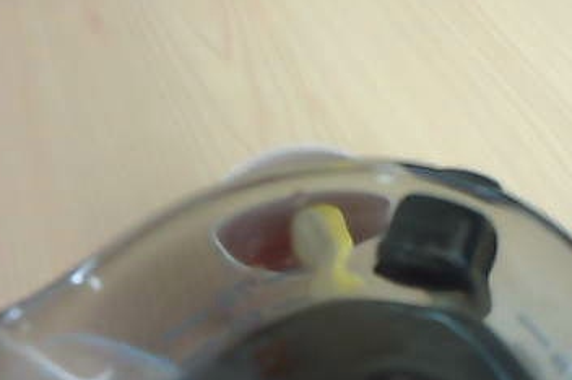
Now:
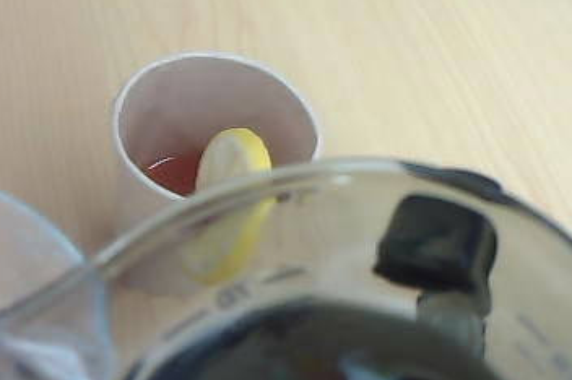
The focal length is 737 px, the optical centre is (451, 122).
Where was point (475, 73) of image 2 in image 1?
[539, 99]
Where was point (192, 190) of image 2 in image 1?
[293, 270]
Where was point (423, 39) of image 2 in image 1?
[482, 79]
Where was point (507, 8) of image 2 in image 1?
[559, 29]
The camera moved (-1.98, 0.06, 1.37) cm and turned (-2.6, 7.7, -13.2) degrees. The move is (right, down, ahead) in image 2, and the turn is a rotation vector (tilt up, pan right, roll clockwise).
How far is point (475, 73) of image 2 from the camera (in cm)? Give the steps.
Match in image 1: (539, 99)
Lens distortion: small
With the camera's turn undone = (539, 99) rotated by (2.6, -7.7, 13.2) degrees = (447, 75)
Shift in x = 447 - 475 = -28 px
Pixels from centre = 447 - 451 = -4 px
Depth = (focal length × move right - pixels from centre × move ahead) / shift = (737 × (-1.98) - (-4) × 1.37) / (-28) = (-1459.26 - (-5.48)) / (-28) = -1453.78 / (-28) = 51.9 cm
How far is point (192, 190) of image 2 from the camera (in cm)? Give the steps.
Match in image 1: (293, 270)
Lens distortion: small
With the camera's turn undone = (293, 270) rotated by (2.6, -7.7, 13.2) degrees = (161, 188)
Shift in x = 161 - 192 = -31 px
Pixels from centre = 161 - 451 = -290 px
Depth = (focal length × move right - pixels from centre × move ahead) / shift = (737 × (-1.98) - (-290) × 1.37) / (-31) = (-1459.26 - (-397.3)) / (-31) = -1061.96 / (-31) = 34.3 cm
